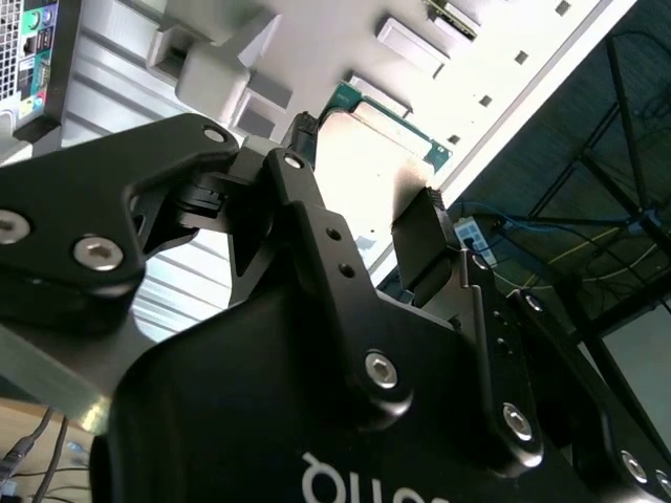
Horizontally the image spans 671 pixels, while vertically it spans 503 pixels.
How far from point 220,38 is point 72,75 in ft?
0.444

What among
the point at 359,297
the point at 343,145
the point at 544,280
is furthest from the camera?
the point at 544,280

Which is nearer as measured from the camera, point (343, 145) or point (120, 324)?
point (120, 324)

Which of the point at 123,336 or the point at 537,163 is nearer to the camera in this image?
the point at 123,336

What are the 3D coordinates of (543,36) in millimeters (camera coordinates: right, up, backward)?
(158, 161, -308)

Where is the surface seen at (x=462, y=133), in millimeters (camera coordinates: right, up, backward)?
(112, 101, -359)

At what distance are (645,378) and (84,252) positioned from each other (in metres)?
1.409

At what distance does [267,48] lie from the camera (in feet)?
1.040

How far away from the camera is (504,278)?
1.504 m

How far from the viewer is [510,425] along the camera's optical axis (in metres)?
0.073

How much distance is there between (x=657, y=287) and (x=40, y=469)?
5.783ft

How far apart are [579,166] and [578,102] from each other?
0.639 feet

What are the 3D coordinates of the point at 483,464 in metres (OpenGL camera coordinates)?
(0.027, -0.038, -0.072)

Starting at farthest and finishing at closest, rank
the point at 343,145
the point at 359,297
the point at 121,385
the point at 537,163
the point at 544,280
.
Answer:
the point at 544,280, the point at 537,163, the point at 343,145, the point at 359,297, the point at 121,385

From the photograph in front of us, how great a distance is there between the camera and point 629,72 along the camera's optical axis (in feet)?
3.541

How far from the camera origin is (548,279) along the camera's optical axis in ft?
4.849

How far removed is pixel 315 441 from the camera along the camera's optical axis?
61mm

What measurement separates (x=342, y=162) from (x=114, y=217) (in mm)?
91

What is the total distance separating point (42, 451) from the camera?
3.410ft

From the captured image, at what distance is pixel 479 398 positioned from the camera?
0.078m

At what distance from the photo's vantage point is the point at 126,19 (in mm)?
315

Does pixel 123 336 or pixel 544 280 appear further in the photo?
pixel 544 280

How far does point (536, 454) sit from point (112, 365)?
71mm
